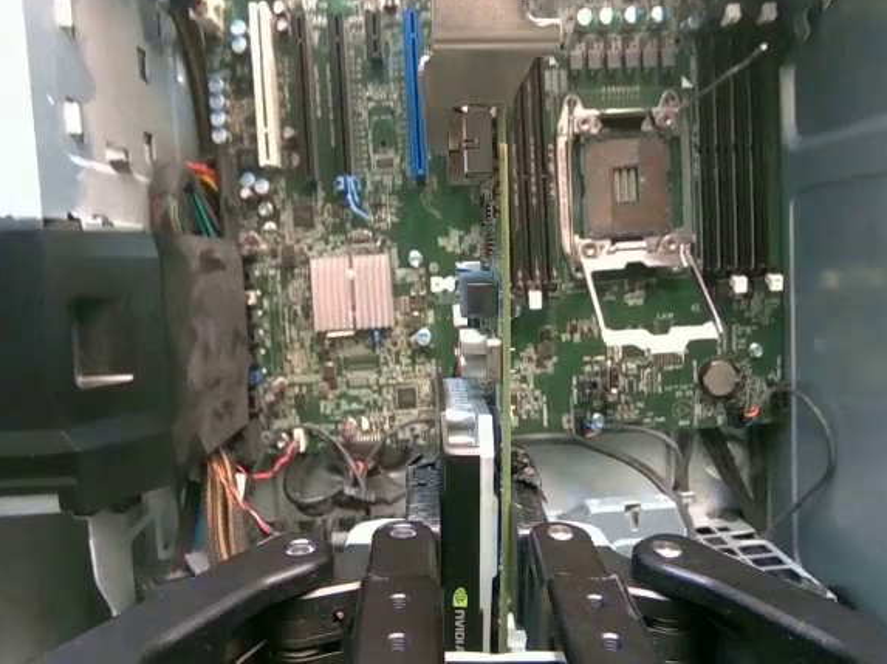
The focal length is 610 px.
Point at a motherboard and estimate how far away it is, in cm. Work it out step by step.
Location: (350, 200)
Endpoints: (220, 189), (775, 170)
Apparent size = √((775 - 220)² + (189 - 170)²) = 555 px
Physical size ≈ 30.9 cm
Depth = focal length · physical size / apparent size = 610 · 30.9 / 555 = 34.0 cm
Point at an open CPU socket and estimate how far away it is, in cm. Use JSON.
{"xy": [629, 184], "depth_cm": 34.5}
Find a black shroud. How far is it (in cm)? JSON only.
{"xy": [71, 355], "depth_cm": 20.4}
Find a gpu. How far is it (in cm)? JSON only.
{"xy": [474, 455], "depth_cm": 12.2}
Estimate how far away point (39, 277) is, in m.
0.196
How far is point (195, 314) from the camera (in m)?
0.257
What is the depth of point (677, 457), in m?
0.370
